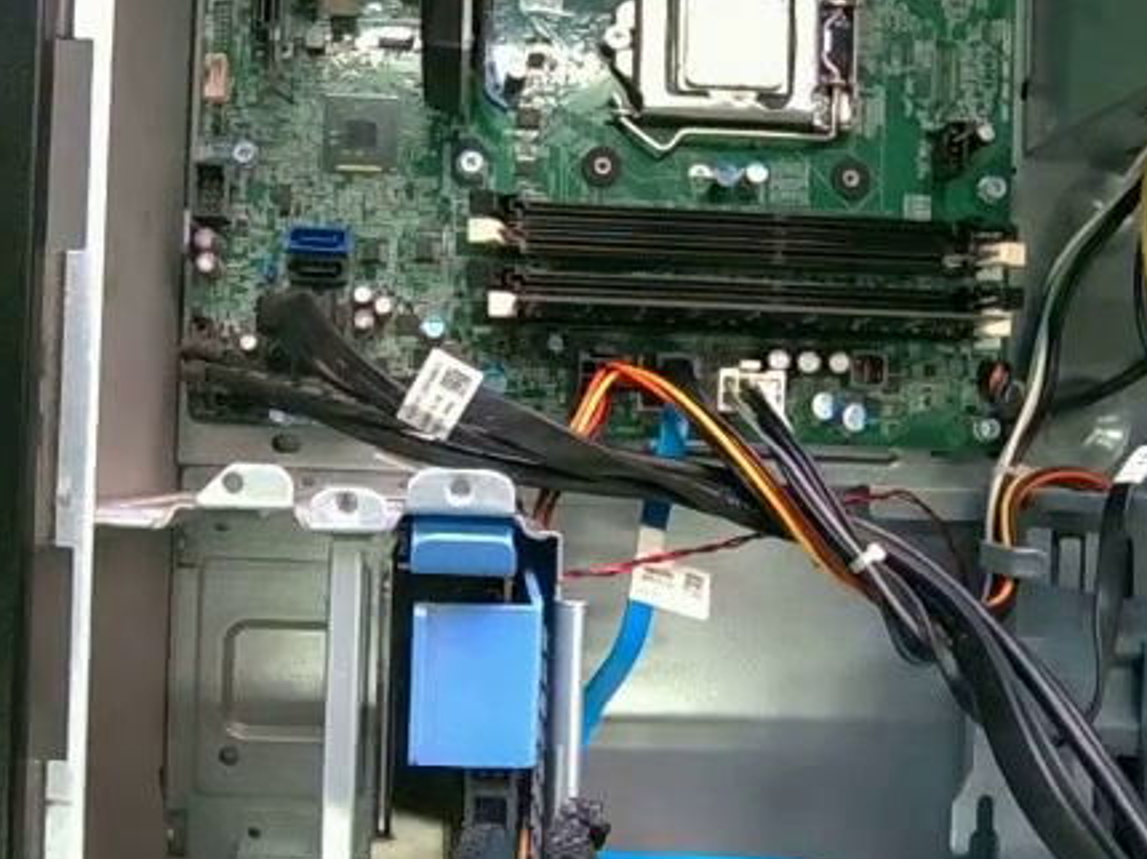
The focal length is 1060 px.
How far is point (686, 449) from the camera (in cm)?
27.3
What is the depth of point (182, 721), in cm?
31.7
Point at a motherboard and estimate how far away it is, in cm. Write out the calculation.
Position in the image: (577, 86)
Edges: (197, 124), (1013, 129)
Span in the image = √((1013 − 197)² + (129 − 124)²) = 816 px
Physical span ≈ 24.3 cm
Distance from the camera = focal length × physical span / span in the image = 1060 × 24.3 / 816 = 31.6 cm
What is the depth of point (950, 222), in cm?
30.9
